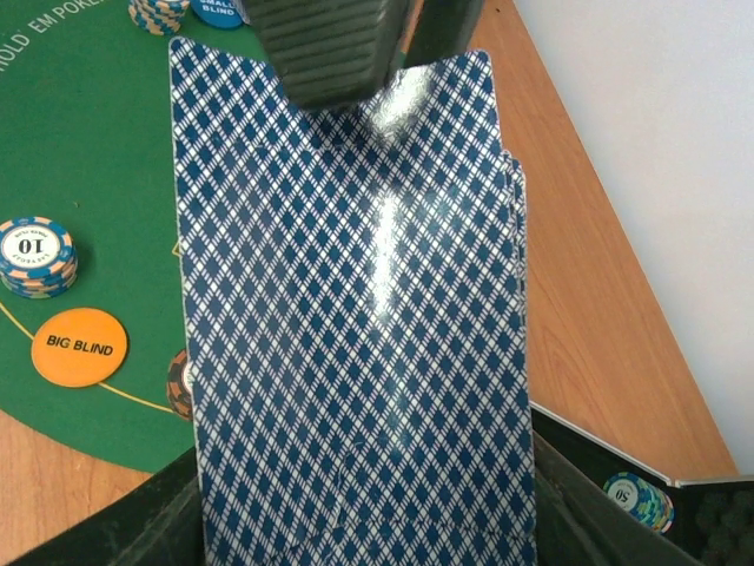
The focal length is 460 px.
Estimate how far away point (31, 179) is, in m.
0.30
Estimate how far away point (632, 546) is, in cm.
5.1
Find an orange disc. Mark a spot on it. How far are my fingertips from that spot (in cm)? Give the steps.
Where the fingertips would meet: at (383, 438), depth: about 9.6 cm
Orange disc: at (79, 347), depth: about 27.7 cm
Ahead = object depth - fingertip depth = 27.7 - 9.6 = 18.1 cm
Right of the fingertips: about -18.2 cm
Down from the fingertips: about 0.8 cm
Distance = sqrt(ahead^2 + right^2 + down^2) = sqrt(18.1^2 + (-18.2)^2 + 0.8^2) = 25.7 cm
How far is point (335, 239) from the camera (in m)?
0.08
